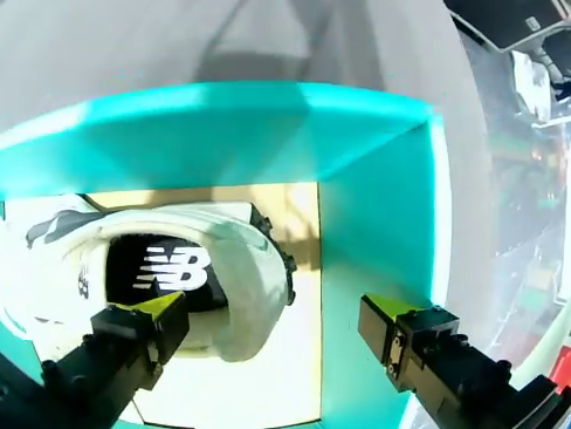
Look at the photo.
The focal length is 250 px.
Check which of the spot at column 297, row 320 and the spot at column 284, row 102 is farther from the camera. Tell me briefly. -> I think the spot at column 297, row 320.
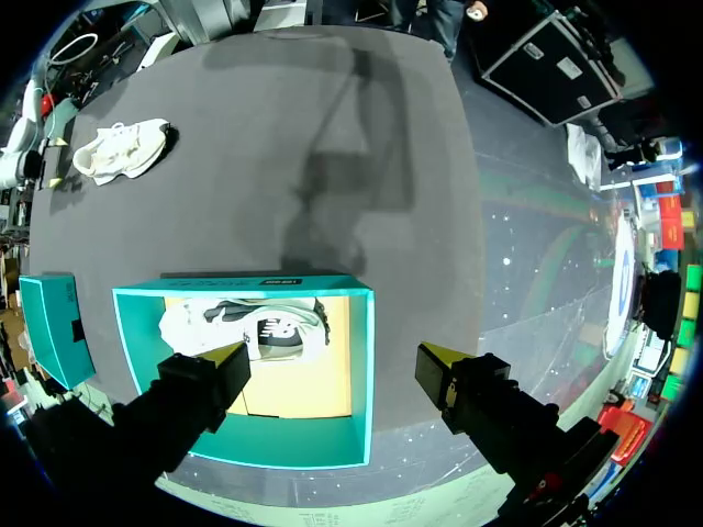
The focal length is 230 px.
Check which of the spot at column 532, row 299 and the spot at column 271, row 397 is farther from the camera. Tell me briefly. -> I think the spot at column 532, row 299.
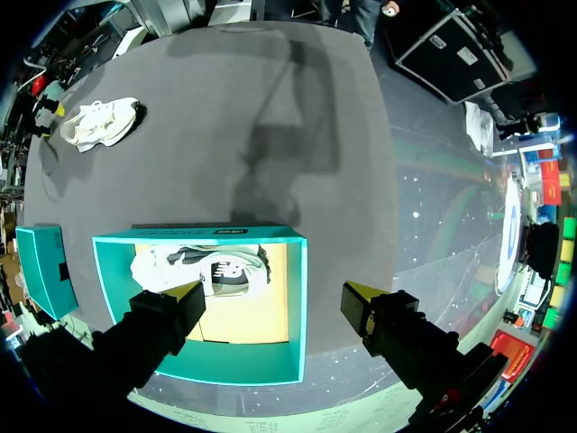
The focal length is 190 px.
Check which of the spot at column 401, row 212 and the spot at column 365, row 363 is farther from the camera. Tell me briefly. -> I think the spot at column 401, row 212.
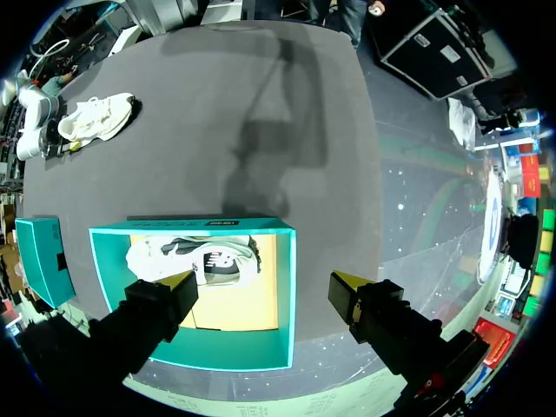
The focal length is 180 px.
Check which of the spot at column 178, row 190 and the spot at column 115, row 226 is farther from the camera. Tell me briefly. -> I think the spot at column 178, row 190.
